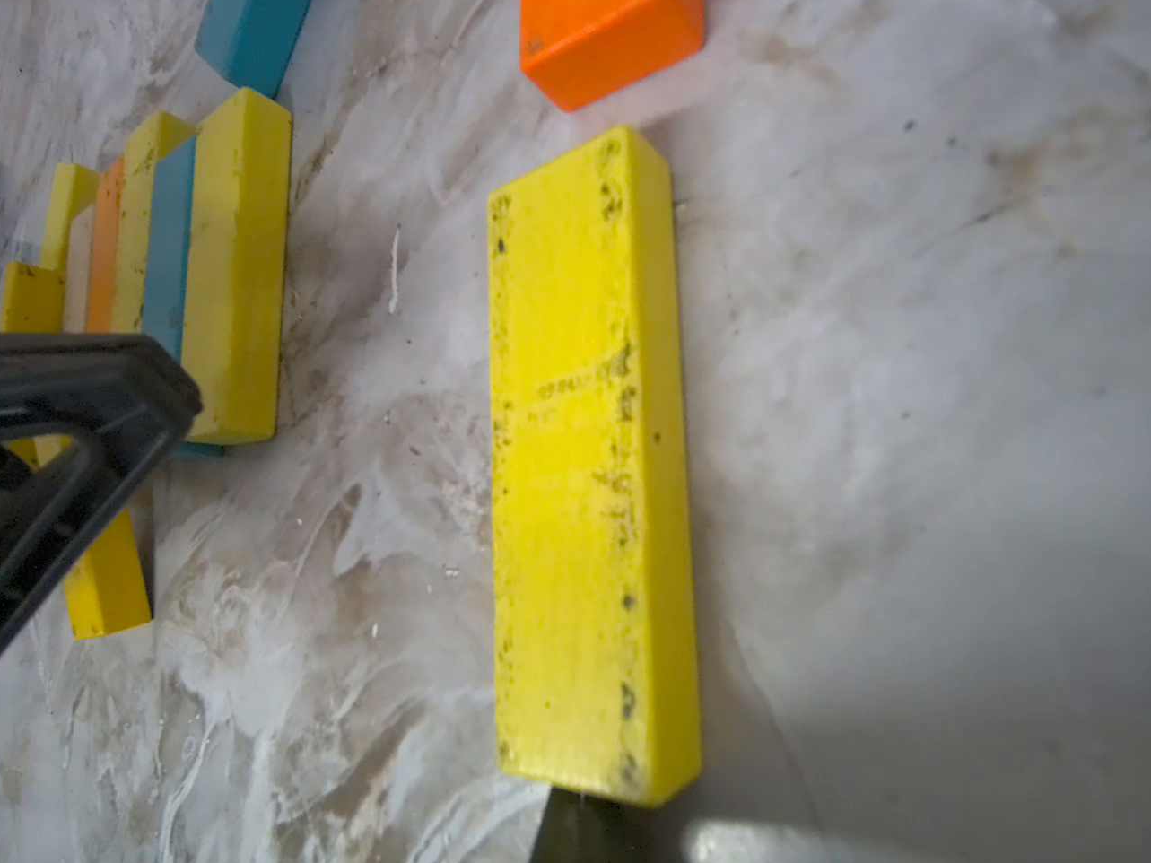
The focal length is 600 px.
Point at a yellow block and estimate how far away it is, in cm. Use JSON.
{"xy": [592, 457], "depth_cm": 8.6}
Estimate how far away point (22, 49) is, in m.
0.393
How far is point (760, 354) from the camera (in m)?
0.088
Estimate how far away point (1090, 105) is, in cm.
6.8
